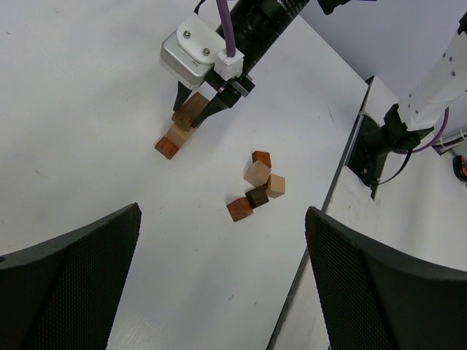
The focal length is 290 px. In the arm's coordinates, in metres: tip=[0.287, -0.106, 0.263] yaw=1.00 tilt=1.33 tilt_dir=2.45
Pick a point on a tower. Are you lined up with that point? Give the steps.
Tower: pixel (174, 140)
Spot straight below the gripper: (137, 263)
Offset right in the image ~ 0.024 m
Offset up in the image ~ 0.174 m
Image right, in the arm's axes = (cos(yaw), sin(yaw)) = (cos(1.00), sin(1.00)) = (0.540, 0.841)
Image up, in the arm's axes = (-sin(yaw), cos(yaw)) = (-0.841, 0.540)
Move = offset right * image right + offset up * image up = 0.024 * (0.540, 0.841) + 0.174 * (-0.841, 0.540) = (-0.133, 0.114) m
Goal = tip + move = (0.287, -0.106) + (-0.133, 0.114) = (0.154, 0.008) m
Distance to move = sqrt((-0.133)**2 + 0.114**2) = 0.175 m
Lined up (within 0.02 m)? 0.175 >= 0.02, so no
